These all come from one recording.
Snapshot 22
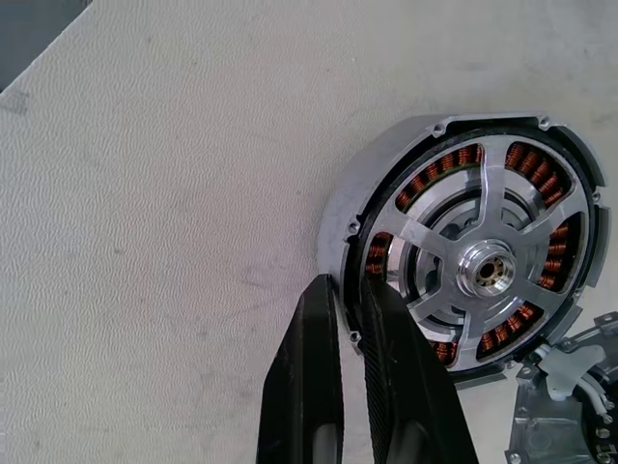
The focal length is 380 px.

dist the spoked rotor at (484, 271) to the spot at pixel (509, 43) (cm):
10.4
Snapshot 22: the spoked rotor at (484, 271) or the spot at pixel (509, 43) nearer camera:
spoked rotor at (484, 271)
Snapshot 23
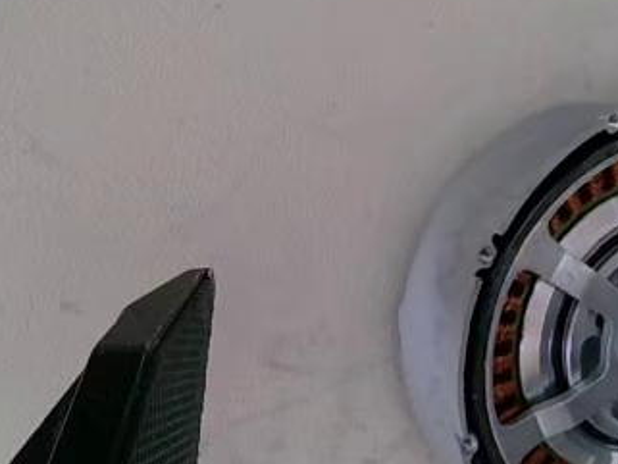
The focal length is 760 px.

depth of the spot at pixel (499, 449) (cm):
14.8
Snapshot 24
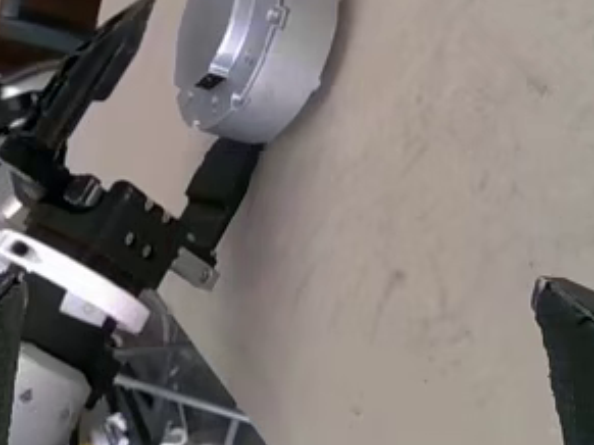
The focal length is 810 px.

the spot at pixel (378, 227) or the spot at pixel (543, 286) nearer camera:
spot at pixel (543, 286)
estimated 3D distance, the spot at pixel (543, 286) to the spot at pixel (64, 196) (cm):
21.6
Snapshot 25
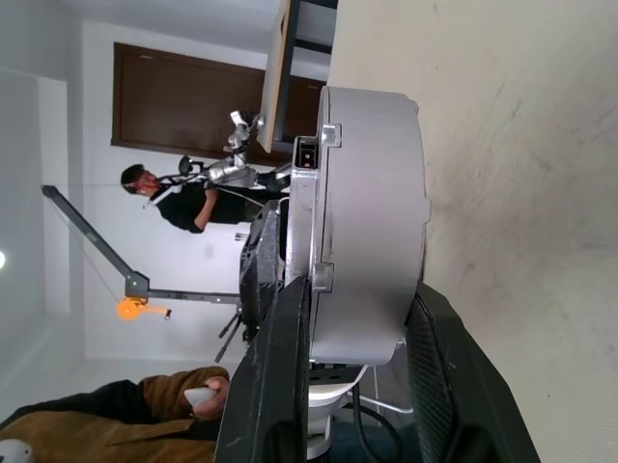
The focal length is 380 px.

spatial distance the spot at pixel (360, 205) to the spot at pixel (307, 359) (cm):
3.6
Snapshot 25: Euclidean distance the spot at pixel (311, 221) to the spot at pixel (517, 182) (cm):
15.6
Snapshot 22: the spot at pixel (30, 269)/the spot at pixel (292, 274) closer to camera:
spot at pixel (30, 269)
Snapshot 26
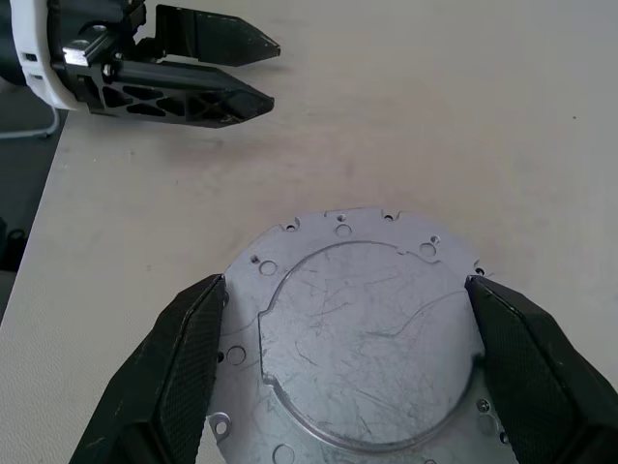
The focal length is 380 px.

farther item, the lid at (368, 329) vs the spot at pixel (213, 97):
spot at pixel (213, 97)
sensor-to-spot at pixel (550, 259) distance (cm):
16.7
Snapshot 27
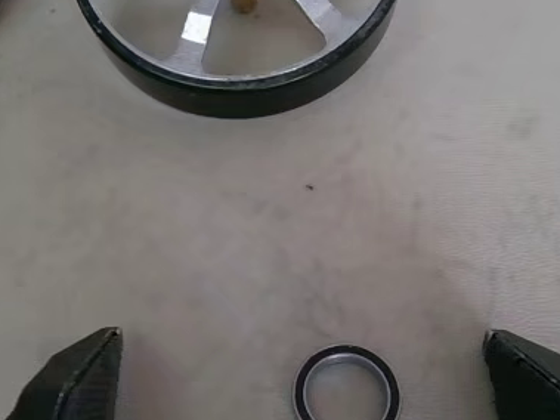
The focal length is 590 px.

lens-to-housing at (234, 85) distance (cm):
12.2
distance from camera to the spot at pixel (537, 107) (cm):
13.8
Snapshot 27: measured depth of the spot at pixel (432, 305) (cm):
11.3
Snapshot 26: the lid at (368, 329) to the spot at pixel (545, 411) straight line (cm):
3.8
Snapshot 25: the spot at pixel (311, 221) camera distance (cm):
9.9
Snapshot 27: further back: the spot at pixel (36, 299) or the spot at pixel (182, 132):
spot at pixel (182, 132)
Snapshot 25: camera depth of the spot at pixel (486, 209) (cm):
22.8
